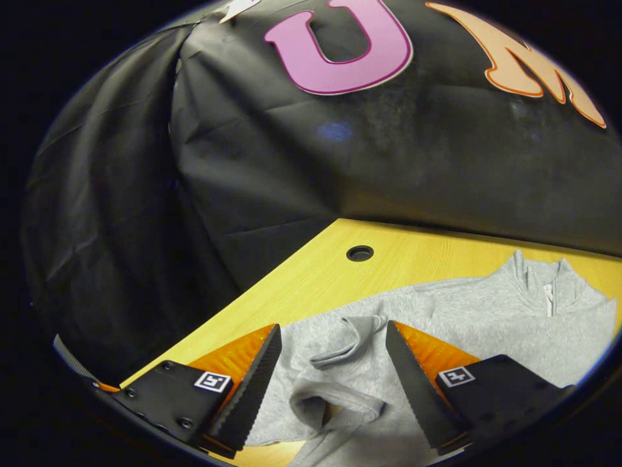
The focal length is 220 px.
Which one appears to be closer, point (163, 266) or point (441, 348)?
point (441, 348)

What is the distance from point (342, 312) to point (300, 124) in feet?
1.18

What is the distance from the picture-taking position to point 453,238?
33.7cm

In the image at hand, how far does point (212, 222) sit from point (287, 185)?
10.65 inches

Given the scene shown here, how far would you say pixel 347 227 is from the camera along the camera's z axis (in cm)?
47.2

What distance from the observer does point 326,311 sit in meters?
0.27

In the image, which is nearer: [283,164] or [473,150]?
[473,150]

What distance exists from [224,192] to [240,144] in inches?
6.04

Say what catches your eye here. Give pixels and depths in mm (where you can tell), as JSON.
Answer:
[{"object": "collar", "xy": [545, 286]}, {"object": "grey garment", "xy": [469, 319], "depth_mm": 174}]

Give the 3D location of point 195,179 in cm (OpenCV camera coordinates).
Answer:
(-31.5, -16.6, 48.8)

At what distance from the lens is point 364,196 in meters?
0.40

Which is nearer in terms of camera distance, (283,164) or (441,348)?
(441,348)

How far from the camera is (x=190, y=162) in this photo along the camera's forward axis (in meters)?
0.46

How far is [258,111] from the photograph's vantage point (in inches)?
12.94

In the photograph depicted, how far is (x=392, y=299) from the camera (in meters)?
0.26

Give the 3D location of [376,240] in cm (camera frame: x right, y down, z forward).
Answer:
(13.0, 1.6, 40.4)

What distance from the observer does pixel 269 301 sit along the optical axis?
0.34m

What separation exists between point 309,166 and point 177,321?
0.67 m
